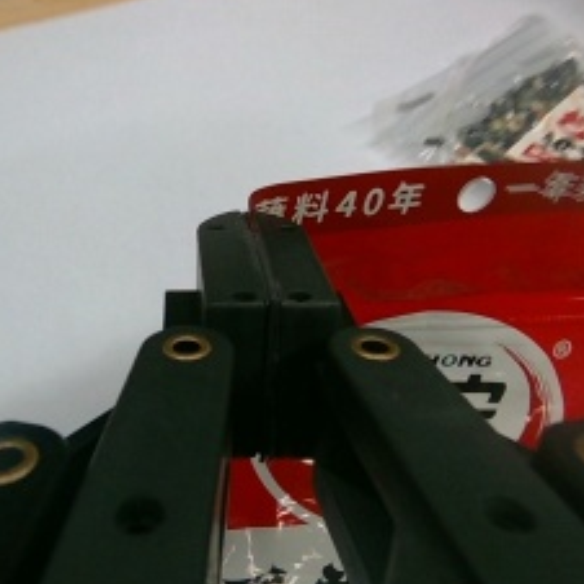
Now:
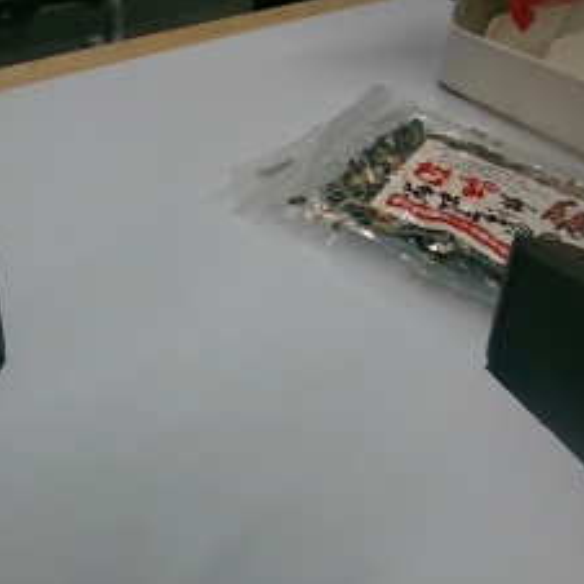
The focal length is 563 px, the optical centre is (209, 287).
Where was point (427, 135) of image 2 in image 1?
[580, 80]
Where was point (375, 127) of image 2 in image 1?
[525, 67]
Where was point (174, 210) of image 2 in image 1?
[312, 137]
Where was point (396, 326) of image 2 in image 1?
hidden
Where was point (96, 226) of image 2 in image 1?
[240, 146]
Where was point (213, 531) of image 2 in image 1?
hidden
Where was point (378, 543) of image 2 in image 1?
hidden
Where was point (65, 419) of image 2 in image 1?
hidden
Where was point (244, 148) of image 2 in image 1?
[384, 76]
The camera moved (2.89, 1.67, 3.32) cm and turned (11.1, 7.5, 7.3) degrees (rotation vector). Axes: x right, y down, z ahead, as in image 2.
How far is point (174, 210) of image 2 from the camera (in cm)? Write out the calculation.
Same point in image 1: (312, 137)
Lens distortion: small
Without the rotation = (312, 137) rotated by (-11.1, -7.5, -7.3) degrees = (223, 244)
Disparity in x = 223 - 174 = 49 px
Pixels from centre = 223 - 209 = 14 px
Depth = (focal length · move right - pixels from centre · move ahead) / disparity = (563 · 2.89 - 14 · 3.32) / 49 = (1627.07 - 46.48) / 49 = 1580.59 / 49 = 32.3 cm
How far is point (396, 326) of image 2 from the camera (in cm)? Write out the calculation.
Same point in image 1: hidden, so can't triangulate
Depth by eye ≈ 27.2 cm
